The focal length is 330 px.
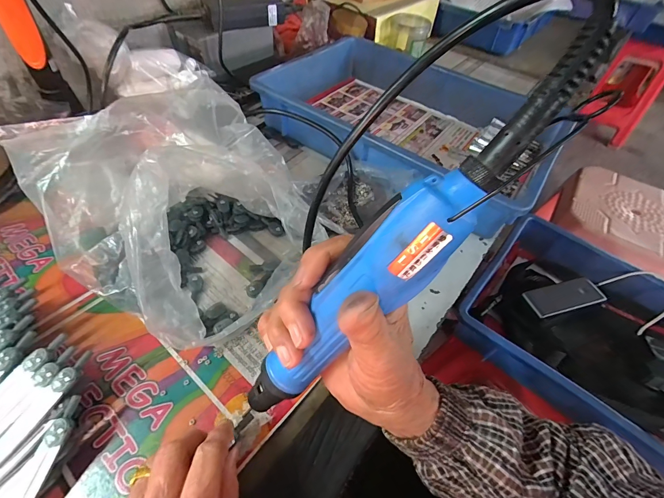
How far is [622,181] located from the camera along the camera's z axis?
0.879m

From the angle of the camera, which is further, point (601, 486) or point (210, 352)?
point (210, 352)

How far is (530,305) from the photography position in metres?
0.515

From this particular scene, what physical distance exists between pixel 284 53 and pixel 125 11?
0.286 m

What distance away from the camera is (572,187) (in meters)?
0.864

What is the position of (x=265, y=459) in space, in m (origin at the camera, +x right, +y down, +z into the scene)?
(-0.053, 0.166, 0.261)

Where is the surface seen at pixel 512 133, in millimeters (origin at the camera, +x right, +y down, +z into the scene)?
(71, -45, 129)

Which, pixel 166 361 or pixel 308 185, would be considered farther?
pixel 308 185

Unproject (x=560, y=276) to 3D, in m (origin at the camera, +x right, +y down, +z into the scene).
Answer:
(0.423, 0.052, 0.612)

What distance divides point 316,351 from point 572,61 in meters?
0.173

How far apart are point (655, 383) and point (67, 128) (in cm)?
81.1

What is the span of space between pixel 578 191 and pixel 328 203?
747 mm

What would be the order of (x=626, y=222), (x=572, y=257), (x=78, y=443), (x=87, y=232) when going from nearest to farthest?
(x=78, y=443)
(x=87, y=232)
(x=572, y=257)
(x=626, y=222)

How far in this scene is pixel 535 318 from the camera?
1.661 ft

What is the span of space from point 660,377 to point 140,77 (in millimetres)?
880

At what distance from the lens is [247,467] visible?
10.08 inches

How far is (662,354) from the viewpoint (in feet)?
1.527

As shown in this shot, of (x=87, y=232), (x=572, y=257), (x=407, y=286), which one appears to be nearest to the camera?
(x=407, y=286)

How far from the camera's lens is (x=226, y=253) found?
0.390 metres

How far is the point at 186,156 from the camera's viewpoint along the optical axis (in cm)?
31.0

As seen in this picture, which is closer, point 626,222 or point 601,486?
point 601,486

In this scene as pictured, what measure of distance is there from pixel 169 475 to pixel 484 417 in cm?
20.3

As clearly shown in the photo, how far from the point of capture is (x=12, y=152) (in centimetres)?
33.8
